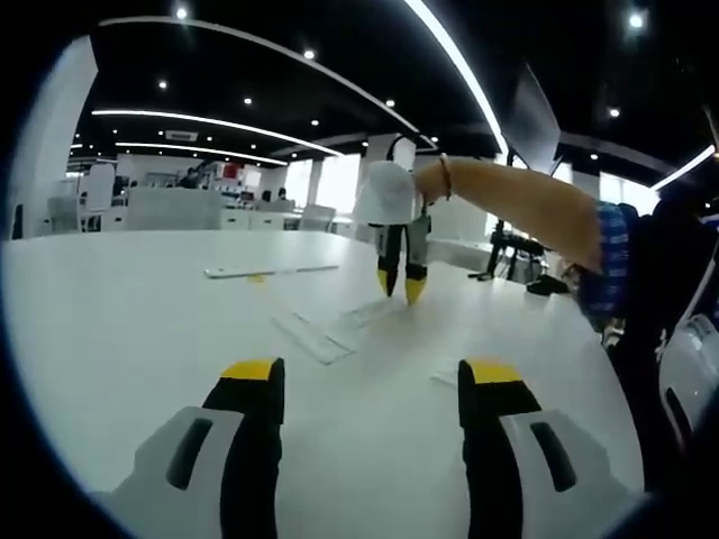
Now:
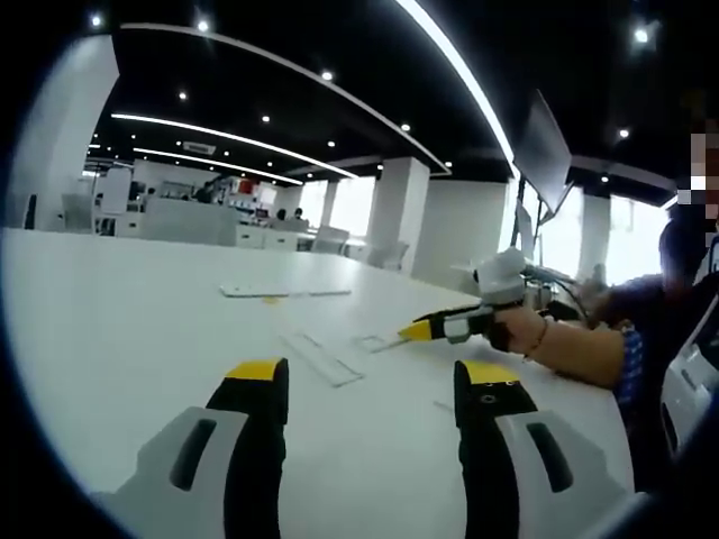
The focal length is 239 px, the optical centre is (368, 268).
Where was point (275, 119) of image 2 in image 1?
[258, 101]
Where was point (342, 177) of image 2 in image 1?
[327, 156]
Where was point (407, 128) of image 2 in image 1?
[392, 104]
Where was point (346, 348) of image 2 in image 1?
[336, 323]
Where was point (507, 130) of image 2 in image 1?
[494, 105]
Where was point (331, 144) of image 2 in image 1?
[315, 123]
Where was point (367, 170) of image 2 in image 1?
[352, 147]
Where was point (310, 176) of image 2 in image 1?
[295, 156]
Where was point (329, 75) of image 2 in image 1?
[312, 54]
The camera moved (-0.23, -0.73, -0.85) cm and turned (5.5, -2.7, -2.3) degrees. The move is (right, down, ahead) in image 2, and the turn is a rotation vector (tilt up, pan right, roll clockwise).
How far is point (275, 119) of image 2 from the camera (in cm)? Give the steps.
Match in image 1: (258, 101)
Lens distortion: too large to triangulate
Depth by eye ≈ 351.5 cm
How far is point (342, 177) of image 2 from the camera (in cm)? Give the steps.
Match in image 1: (327, 156)
Lens distortion: too large to triangulate
Depth by eye ≈ 603.6 cm
